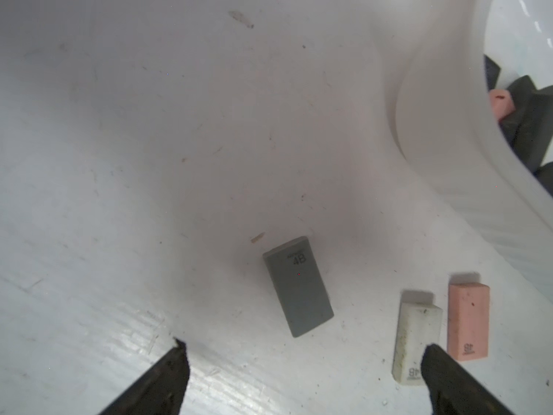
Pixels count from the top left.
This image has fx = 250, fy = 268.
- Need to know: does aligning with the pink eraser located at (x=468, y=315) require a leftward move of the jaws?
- no
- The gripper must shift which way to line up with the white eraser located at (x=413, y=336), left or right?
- right
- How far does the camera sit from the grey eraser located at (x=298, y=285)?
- approximately 12.9 cm
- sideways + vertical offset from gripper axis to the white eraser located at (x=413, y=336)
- 6.7 cm right, 3.9 cm down
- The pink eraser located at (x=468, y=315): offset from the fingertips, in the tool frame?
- 10.7 cm right, 3.7 cm down, 5.2 cm forward
